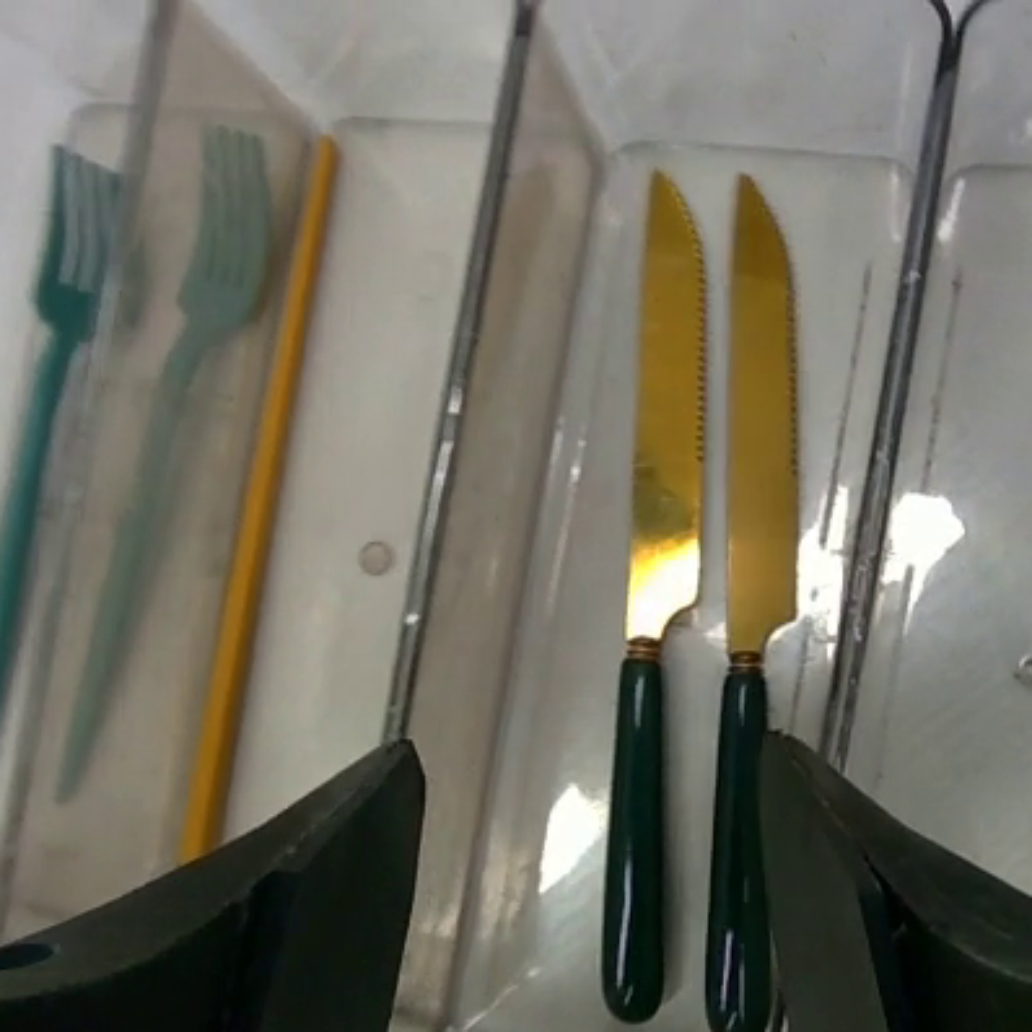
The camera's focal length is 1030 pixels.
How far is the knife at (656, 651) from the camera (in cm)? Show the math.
Actual size ≈ 18.9 cm
Opposite edges: (633, 1022), (684, 202)
Size in the image = √((684 - 633)² + (1022 - 202)²) = 822 px
Depth = focal length × actual size / size in the image = 1030 × 18.9 / 822 = 23.7 cm
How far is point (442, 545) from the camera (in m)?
0.189
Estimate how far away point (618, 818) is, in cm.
23.1
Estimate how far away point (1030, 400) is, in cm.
22.5
